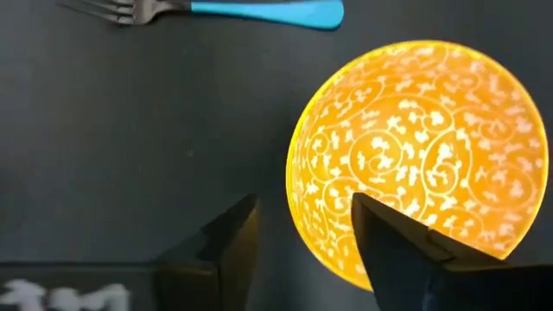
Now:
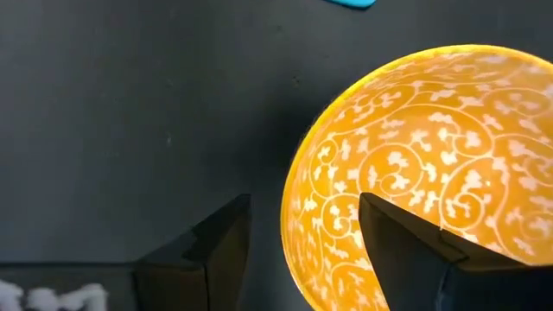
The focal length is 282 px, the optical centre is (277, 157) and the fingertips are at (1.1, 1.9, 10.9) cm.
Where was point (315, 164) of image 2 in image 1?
[311, 154]
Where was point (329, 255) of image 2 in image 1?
[333, 228]
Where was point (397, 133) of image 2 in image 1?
[375, 122]
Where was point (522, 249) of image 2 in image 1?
[490, 199]
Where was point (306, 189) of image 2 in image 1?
[306, 175]
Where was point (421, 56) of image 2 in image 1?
[372, 55]
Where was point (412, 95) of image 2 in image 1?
[380, 89]
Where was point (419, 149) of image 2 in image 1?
[396, 133]
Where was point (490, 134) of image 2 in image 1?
[448, 111]
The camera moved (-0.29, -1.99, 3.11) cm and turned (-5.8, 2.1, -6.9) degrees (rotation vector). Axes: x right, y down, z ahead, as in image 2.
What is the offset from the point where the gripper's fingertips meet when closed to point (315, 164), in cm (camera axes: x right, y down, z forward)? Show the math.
In image 1: (311, 154)
Lens distortion: small
With the camera's turn undone = (311, 154) rotated by (5.8, -2.1, 6.9) degrees = (303, 129)
Disparity in y = 129 - 164 = -35 px
Pixels from centre = 129 - 157 = -28 px
Depth = (focal length · move down - pixels from centre · move ahead) / disparity = (282 · (-1.99) - (-28) · 3.11) / (-35) = (-561.18 - (-87.08)) / (-35) = -474.1 / (-35) = 13.5 cm
Right of the camera = (x - centre x) · depth / focal length = (315 - 277) · 13.5 / 282 = 1.8 cm
Down from the camera = (y - centre y) · depth / focal length = (164 - 157) · 13.5 / 282 = 0.3 cm
From the fingertips = (right, down, depth) - fingertips = (1.8, 0.3, 13.5) - (1.1, 1.9, 10.9) = (0.7, -1.6, 2.6) cm
Between the fingers? no
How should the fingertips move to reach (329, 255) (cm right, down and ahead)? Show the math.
In image 1: (333, 228)
Lens distortion: small
With the camera's turn undone = (333, 228) rotated by (5.8, -2.1, 6.9) degrees = (314, 203)
Disparity in y = 203 - 255 = -52 px
Pixels from centre = 203 - 157 = 46 px
Depth = (focal length · move down - pixels from centre · move ahead) / disparity = (282 · (-1.99) - 46 · 3.11) / (-52) = (-561.18 - 143.06) / (-52) = -704.24 / (-52) = 13.5 cm
Right of the camera = (x - centre x) · depth / focal length = (329 - 277) · 13.5 / 282 = 2.5 cm
Down from the camera = (y - centre y) · depth / focal length = (255 - 157) · 13.5 / 282 = 4.7 cm
From the fingertips = (right, down, depth) - fingertips = (2.5, 4.7, 13.5) - (1.1, 1.9, 10.9) = (1.4, 2.8, 2.6) cm
Between the fingers? no
